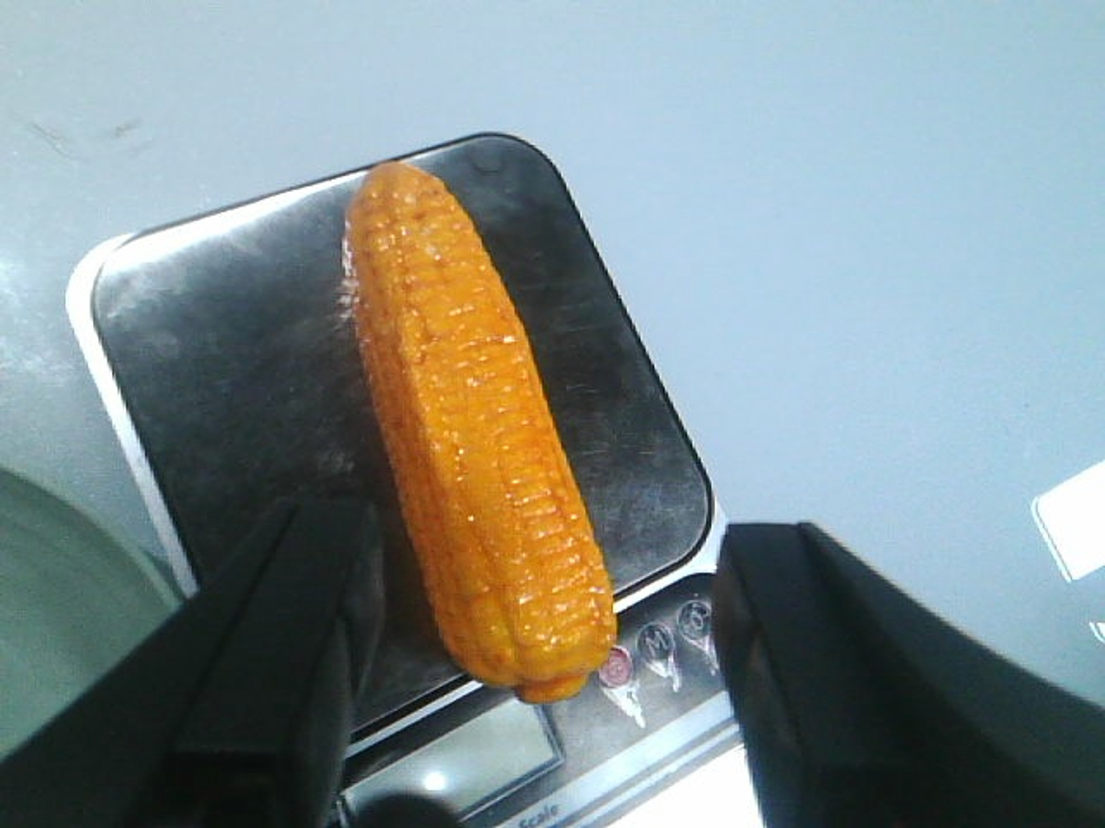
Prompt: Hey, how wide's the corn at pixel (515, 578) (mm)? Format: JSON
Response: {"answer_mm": 39}

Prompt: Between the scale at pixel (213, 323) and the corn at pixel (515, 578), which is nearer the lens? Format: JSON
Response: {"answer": "corn"}

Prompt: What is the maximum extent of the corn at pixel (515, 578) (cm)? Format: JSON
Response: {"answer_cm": 13.2}

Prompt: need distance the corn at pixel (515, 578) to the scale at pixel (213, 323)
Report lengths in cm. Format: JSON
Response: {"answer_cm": 10.5}

